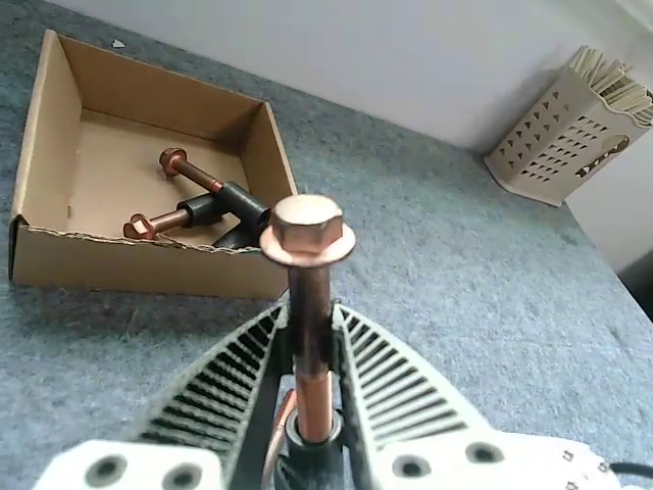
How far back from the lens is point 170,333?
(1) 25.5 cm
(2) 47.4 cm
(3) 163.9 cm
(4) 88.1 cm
1
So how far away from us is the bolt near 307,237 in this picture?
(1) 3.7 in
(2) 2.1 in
1
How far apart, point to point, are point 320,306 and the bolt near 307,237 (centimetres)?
2.1 cm
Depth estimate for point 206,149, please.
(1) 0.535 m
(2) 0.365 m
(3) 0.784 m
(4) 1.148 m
2
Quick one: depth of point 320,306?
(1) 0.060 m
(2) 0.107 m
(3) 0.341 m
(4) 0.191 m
2
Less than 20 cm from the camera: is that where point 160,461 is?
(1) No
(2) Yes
2
